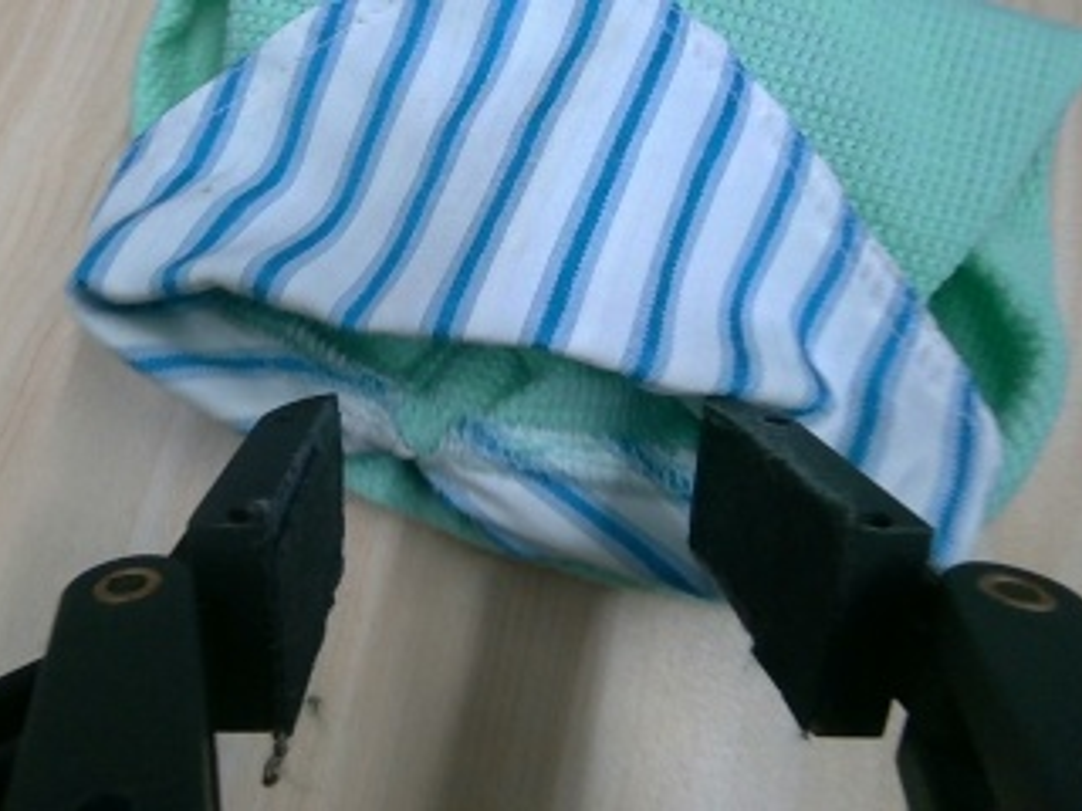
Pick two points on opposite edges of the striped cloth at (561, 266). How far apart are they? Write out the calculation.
Physical size: about 14.3 cm
Edges: (196, 95), (996, 469)
Size in pixels = sqrt((996 - 196)^2 + (469 - 95)^2) = 883 px
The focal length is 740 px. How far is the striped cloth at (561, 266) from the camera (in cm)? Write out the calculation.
Distance = focal length * physical size / size in pixels = 740 * 14.3 / 883 = 12.0 cm
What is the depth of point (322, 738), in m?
0.13
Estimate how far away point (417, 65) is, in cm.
12.2
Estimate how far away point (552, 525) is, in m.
0.12
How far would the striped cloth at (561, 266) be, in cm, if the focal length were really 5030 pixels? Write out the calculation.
Distance = focal length * physical size / size in pixels = 5030 * 14.3 / 883 = 81.5 cm
